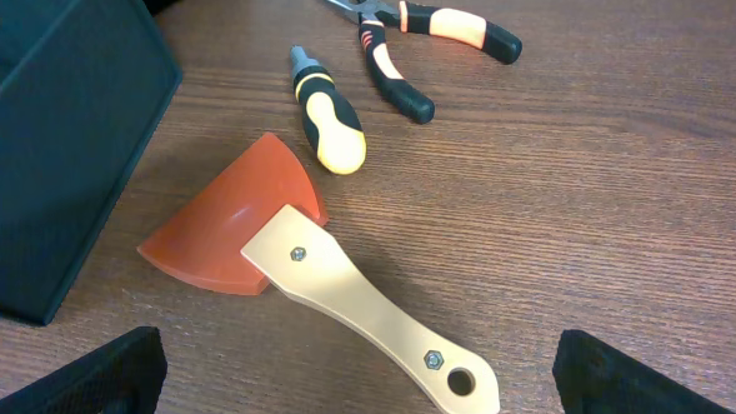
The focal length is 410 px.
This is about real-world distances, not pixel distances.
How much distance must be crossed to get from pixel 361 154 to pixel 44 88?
0.15 metres

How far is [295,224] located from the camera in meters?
0.20

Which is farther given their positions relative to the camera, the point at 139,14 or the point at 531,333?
the point at 139,14

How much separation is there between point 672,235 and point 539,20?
6.74 inches

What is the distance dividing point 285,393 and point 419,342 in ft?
0.21

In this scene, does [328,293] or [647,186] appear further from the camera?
[647,186]

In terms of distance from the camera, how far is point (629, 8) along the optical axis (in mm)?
284

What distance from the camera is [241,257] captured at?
0.20 meters

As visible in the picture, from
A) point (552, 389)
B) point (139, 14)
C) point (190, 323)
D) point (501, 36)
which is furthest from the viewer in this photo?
point (501, 36)

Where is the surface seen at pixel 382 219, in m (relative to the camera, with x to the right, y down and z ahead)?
(0.008, 0.007, 0.215)

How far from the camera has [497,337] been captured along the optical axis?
0.593ft

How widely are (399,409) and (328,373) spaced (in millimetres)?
34

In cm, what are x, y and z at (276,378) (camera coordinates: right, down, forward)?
(-4.0, 7.6, 17.9)

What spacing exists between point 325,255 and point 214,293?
0.204 feet

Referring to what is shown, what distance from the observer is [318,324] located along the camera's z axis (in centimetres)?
18.9

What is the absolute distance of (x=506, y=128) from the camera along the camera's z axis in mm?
239

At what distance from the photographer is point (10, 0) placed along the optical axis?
0.24 metres

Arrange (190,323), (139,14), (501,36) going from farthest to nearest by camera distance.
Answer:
1. (501,36)
2. (139,14)
3. (190,323)

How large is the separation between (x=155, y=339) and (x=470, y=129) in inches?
7.86

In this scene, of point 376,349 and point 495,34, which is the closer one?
point 376,349

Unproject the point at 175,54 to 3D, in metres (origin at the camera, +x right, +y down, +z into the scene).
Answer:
(-0.145, -0.114, 0.298)

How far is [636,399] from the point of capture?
70mm

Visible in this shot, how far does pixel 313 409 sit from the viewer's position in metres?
0.17
